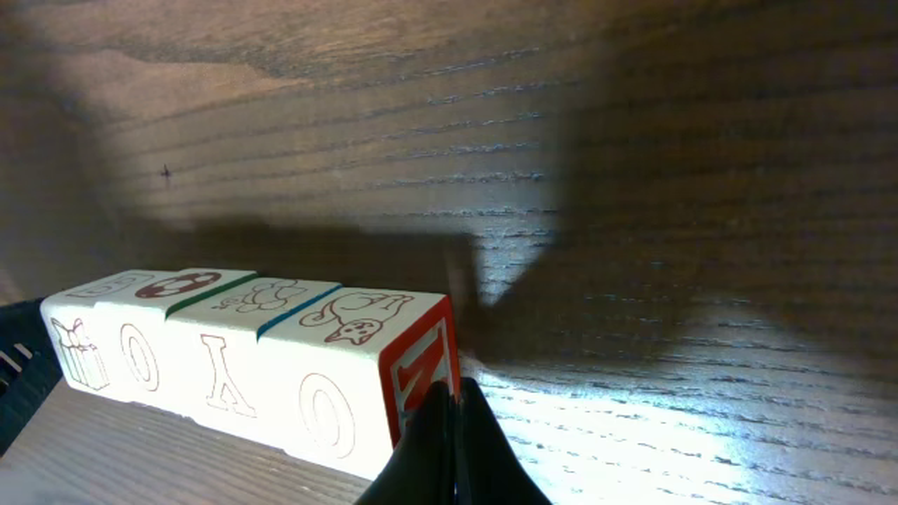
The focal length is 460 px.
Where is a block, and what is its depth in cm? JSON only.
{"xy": [357, 352], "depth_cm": 8.1}
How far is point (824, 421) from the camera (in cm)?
7.7
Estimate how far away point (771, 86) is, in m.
0.07
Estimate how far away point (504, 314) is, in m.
0.10
